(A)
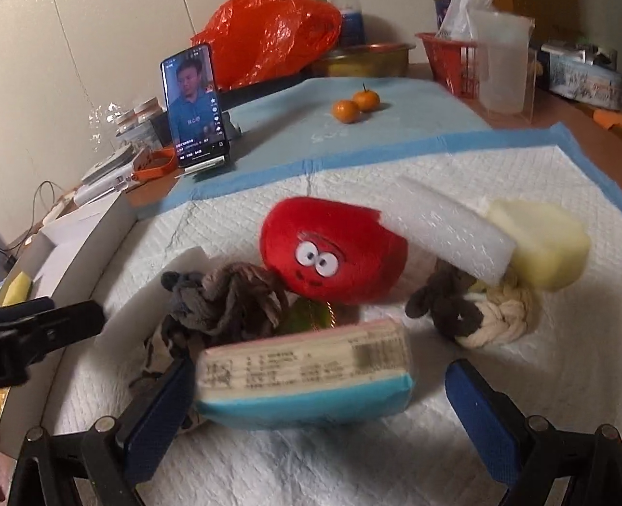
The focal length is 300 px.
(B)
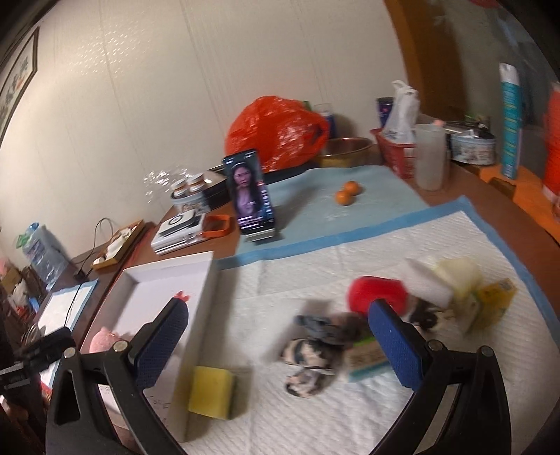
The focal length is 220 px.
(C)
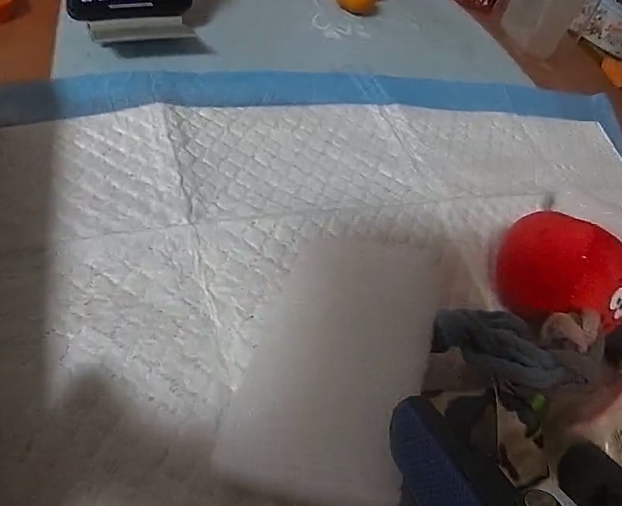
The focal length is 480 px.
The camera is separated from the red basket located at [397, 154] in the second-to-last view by 43.8 cm.
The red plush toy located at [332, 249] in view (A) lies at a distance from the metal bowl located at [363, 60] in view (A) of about 43.6 cm.
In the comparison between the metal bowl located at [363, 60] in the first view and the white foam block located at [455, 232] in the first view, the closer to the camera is the white foam block.
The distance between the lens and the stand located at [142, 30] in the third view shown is 23.8 cm.
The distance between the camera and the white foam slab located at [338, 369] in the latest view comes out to 13.8 cm.
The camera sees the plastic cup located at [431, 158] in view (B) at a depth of 34.7 cm.
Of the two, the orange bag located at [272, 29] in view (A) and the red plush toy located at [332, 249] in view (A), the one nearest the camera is the red plush toy.
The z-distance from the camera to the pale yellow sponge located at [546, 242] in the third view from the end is 11.3 cm.
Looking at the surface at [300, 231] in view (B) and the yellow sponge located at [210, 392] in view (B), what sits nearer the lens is the yellow sponge located at [210, 392] in view (B).
